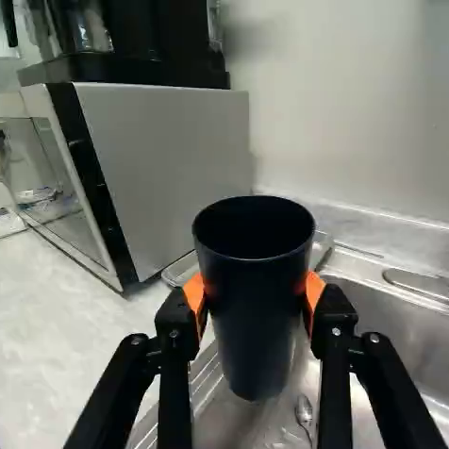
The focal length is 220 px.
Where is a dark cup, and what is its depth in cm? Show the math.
Pixel: (254, 241)
Edges: (246, 196), (286, 381)
Apparent size = sqrt((286 - 246)**2 + (381 - 196)**2) = 189 px
Physical size ~ 15.6 cm
Depth = focal length * physical size / apparent size = 220 * 15.6 / 189 = 18.2 cm
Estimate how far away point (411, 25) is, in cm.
35.0
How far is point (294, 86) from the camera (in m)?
0.484
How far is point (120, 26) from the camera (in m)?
0.321
